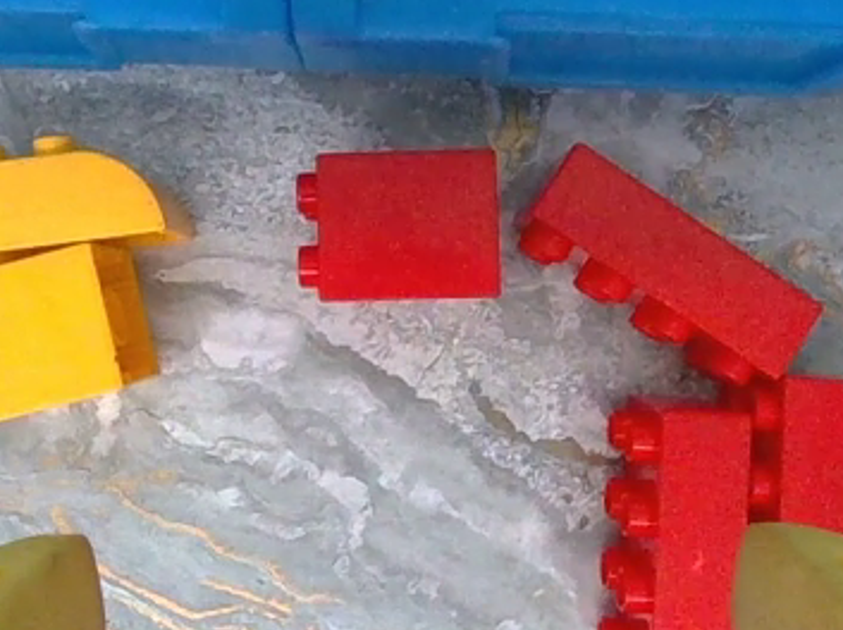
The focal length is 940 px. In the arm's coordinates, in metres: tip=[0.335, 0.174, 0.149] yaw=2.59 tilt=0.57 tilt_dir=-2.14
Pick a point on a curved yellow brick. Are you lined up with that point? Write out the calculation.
Curved yellow brick: pixel (13, 206)
Spot straight below the gripper: (414, 440)
Offset right in the image ~ -0.084 m
Offset up in the image ~ 0.054 m
Image right, in the arm's axes = (cos(yaw), sin(yaw)) = (cos(2.59), sin(2.59)) = (-0.852, 0.524)
Image up, in the arm's axes = (-sin(yaw), cos(yaw)) = (-0.524, -0.852)
Move = offset right * image right + offset up * image up = -0.084 * (-0.852, 0.524) + 0.054 * (-0.524, -0.852) = (0.043, -0.090) m
Target = tip + move = (0.335, 0.174) + (0.043, -0.090) = (0.378, 0.084) m
Distance to move = sqrt(0.043**2 + (-0.090)**2) = 0.100 m
Lined up (within 0.02 m)? 0.100 >= 0.02, so no
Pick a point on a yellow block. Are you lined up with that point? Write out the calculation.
Yellow block: pixel (27, 330)
Spot straight below the gripper: (414, 440)
Offset right in the image ~ -0.081 m
Offset up in the image ~ 0.028 m
Image right, in the arm's axes = (cos(yaw), sin(yaw)) = (cos(2.59), sin(2.59)) = (-0.852, 0.524)
Image up, in the arm's axes = (-sin(yaw), cos(yaw)) = (-0.524, -0.852)
Move = offset right * image right + offset up * image up = -0.081 * (-0.852, 0.524) + 0.028 * (-0.524, -0.852) = (0.054, -0.066) m
Target = tip + move = (0.335, 0.174) + (0.054, -0.066) = (0.389, 0.108) m
Distance to move = sqrt(0.054**2 + (-0.066)**2) = 0.085 m
Lined up (within 0.02 m)? 0.085 >= 0.02, so no
